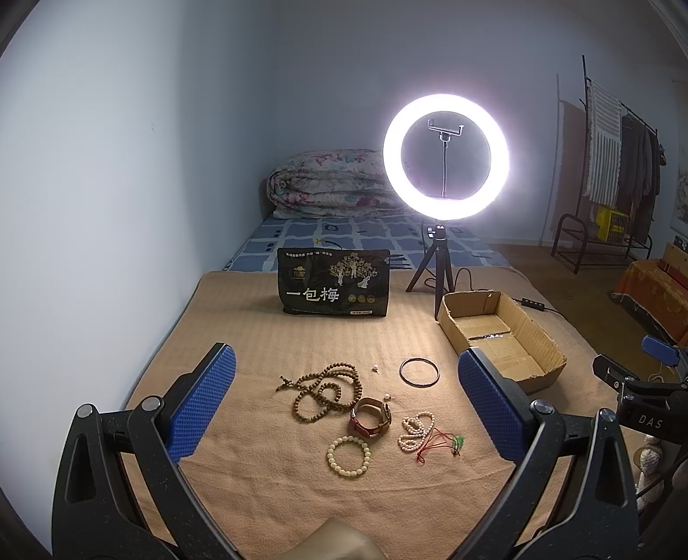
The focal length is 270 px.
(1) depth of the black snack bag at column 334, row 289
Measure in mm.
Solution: 570 mm
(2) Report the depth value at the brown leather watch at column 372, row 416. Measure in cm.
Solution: 36.3 cm
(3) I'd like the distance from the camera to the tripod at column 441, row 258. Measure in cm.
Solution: 56.7 cm
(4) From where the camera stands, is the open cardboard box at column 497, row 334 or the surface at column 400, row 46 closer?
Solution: the open cardboard box at column 497, row 334
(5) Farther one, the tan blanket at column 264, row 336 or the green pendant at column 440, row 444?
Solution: the tan blanket
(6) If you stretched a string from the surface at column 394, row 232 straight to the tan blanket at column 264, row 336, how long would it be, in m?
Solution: 0.786 m
